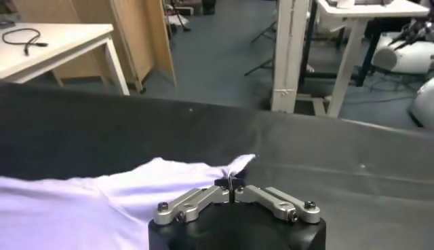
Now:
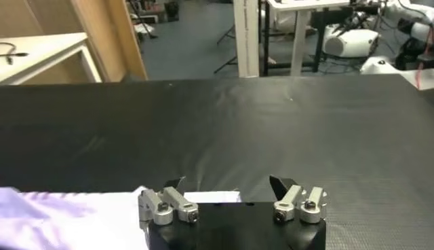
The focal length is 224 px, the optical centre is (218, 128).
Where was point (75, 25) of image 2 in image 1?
[109, 13]
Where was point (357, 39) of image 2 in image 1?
[416, 53]
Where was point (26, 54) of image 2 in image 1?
[46, 45]
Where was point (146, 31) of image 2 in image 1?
[180, 23]
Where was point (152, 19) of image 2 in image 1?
[188, 11]
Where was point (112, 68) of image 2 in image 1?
[140, 60]
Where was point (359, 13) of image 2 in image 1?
[428, 25]
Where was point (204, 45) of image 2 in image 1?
[238, 44]
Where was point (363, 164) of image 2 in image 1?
out of view
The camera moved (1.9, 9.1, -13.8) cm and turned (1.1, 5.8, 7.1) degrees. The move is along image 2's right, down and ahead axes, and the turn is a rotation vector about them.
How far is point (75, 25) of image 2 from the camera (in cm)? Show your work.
Match in image 1: (109, 13)
Lens distortion: small
Without the rotation = (109, 13) rotated by (-1.1, -5.8, -7.1) degrees = (66, 28)
Parallax in x = 66 - 75 = -9 px, too small to triangulate
Depth by eye ≈ 177.6 cm
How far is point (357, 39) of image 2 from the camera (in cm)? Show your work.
Match in image 1: (416, 53)
Lens distortion: small
Without the rotation = (416, 53) rotated by (-1.1, -5.8, -7.1) degrees = (368, 43)
Parallax in x = 368 - 357 = 11 px
Pixels from centre = 368 - 218 = 150 px
Depth = (focal length · move right - pixels from centre · move ahead) / parallax = (224 · 1.9 - 150 · (-13.8)) / 11 = (425.6 - (-2070)) / 11 = 2495.6 / 11 = 226.9 cm
